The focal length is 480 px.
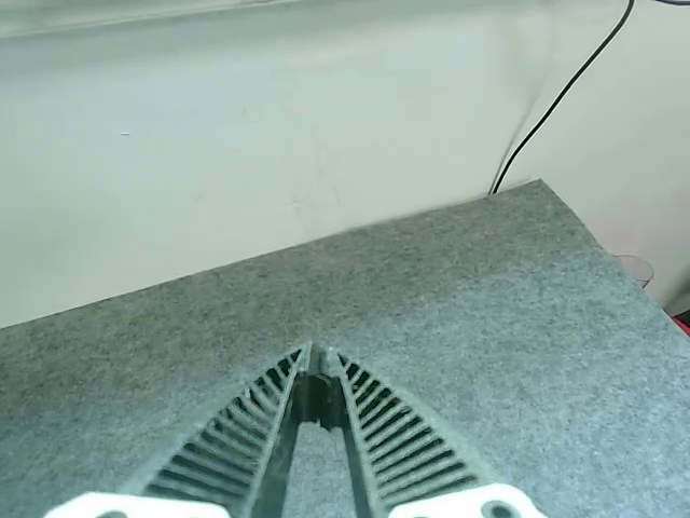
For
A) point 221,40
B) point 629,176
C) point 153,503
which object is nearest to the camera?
point 153,503

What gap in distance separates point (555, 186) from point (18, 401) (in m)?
0.530

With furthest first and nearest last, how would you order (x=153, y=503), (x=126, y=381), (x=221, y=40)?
(x=126, y=381)
(x=221, y=40)
(x=153, y=503)

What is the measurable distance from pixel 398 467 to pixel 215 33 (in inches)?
11.18

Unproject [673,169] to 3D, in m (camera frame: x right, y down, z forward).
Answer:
(0.386, -0.110, 0.599)

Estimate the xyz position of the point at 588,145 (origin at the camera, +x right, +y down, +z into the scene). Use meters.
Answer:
(0.236, -0.118, 0.504)

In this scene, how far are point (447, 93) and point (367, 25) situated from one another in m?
0.096

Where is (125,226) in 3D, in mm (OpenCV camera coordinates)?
(-176, -25, 369)

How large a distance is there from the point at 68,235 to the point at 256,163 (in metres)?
0.146

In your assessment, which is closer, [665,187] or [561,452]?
[561,452]

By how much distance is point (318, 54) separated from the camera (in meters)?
0.327

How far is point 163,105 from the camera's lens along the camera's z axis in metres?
0.314

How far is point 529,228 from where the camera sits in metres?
0.472

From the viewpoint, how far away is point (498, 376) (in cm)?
37.6

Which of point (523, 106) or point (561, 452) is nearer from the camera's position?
point (561, 452)

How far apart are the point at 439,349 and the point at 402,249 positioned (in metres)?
0.105

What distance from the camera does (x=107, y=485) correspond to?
1.058 ft

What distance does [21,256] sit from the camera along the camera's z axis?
0.355 metres

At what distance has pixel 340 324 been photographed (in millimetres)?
402

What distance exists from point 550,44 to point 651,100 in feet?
0.558

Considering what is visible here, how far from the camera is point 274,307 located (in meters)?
0.410

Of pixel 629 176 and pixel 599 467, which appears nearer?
pixel 599 467

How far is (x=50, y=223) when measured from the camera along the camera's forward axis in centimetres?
34.5
